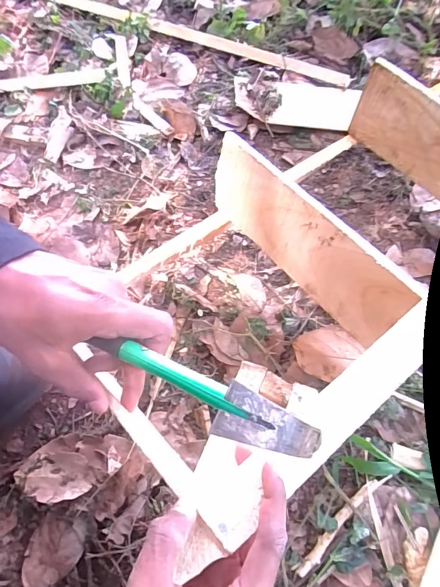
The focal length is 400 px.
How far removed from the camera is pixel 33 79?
0.743m

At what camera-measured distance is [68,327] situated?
235 millimetres

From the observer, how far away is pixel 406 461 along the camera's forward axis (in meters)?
0.430

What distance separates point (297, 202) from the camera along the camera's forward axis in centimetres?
42.1

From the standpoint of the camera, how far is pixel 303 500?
1.415 feet

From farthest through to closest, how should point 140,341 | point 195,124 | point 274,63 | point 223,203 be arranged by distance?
point 274,63, point 195,124, point 223,203, point 140,341

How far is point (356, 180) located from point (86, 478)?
58.8 cm

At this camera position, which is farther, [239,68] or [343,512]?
[239,68]

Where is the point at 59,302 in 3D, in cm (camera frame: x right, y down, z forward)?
(-9.4, 0.5, 23.2)

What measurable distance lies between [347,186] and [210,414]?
0.432 metres

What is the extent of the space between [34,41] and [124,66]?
231 mm

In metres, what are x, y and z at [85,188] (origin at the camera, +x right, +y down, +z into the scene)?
(-0.222, -0.172, 0.651)

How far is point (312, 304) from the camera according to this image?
1.724 ft

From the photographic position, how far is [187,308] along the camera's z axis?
54.0 centimetres

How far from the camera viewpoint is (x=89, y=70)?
73.0 centimetres

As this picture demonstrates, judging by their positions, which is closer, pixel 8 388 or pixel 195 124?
pixel 8 388

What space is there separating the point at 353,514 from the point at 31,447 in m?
0.366

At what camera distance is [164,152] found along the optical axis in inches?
26.40

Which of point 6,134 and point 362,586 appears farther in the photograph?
point 6,134

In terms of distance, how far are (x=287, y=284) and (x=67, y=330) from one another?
37.7 cm

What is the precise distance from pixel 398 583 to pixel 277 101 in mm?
676

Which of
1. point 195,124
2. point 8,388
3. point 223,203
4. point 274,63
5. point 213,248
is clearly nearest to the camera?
point 8,388

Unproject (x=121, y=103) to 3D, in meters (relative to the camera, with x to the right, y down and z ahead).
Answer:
(-0.177, -0.342, 0.713)
